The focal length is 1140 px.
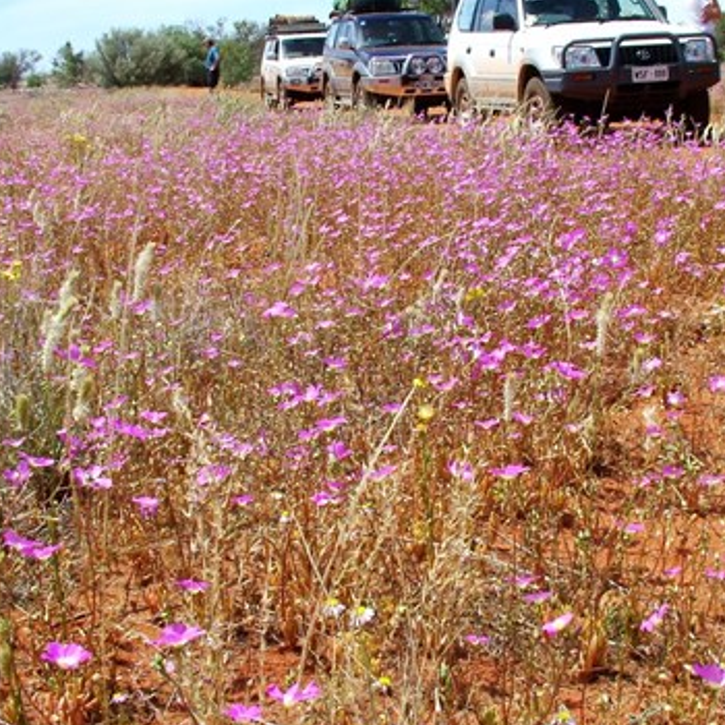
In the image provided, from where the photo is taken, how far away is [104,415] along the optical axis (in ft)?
11.6

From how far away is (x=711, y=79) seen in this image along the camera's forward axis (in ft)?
37.5

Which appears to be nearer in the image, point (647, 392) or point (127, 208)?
point (647, 392)

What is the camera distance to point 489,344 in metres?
4.33

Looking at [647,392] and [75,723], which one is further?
[647,392]

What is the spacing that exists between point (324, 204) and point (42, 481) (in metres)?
3.96

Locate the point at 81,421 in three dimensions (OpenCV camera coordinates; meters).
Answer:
(-0.76, 0.16, 3.19)

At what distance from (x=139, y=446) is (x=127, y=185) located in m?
4.53

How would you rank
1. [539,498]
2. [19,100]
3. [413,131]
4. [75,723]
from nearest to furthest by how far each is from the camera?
[75,723], [539,498], [413,131], [19,100]

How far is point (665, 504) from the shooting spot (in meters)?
3.46

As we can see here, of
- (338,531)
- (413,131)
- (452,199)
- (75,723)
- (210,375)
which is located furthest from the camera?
(413,131)

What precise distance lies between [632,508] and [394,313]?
1.45 metres

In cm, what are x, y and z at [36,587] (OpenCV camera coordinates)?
(-80, 56, 292)

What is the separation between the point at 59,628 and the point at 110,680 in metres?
0.27

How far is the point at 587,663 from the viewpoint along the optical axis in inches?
103

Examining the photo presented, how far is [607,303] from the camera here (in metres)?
3.41

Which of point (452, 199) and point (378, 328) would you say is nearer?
point (378, 328)

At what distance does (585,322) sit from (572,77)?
725cm

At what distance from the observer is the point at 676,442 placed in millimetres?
3395

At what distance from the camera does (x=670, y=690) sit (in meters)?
2.55

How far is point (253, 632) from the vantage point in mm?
2881

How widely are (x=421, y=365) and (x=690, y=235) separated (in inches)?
107

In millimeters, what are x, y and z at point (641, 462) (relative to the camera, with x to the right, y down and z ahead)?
(929, 336, 3761)
